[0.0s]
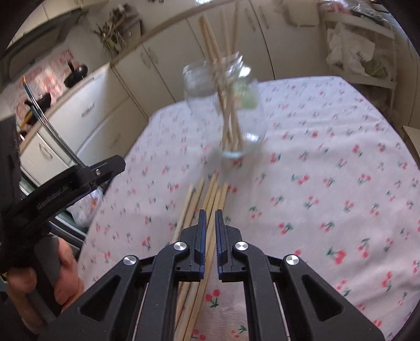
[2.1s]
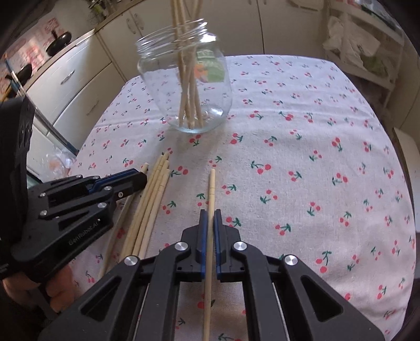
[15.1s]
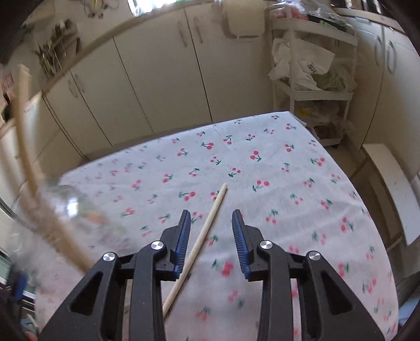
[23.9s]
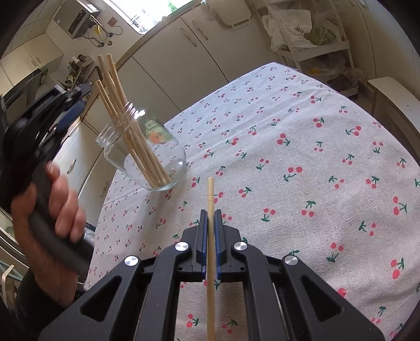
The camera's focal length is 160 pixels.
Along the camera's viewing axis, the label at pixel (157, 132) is 18.7 cm out.
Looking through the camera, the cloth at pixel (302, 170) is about 12.4 cm away.
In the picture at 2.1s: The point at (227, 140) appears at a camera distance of 16.7 cm.
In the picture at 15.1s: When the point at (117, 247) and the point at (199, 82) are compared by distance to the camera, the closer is the point at (117, 247).
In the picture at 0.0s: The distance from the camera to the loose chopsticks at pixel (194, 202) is 18.5 cm.
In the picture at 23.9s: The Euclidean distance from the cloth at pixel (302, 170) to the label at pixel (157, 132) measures 16.5 cm.
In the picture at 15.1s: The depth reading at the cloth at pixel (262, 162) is 18.2 cm.
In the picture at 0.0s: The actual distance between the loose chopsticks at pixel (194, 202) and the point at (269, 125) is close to 15.4 cm.
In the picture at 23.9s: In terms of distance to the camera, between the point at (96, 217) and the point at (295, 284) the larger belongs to the point at (96, 217).
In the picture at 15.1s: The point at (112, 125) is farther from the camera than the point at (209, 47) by 31.3 cm.
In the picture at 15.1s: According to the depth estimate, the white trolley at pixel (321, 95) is 47.4 cm from the camera.
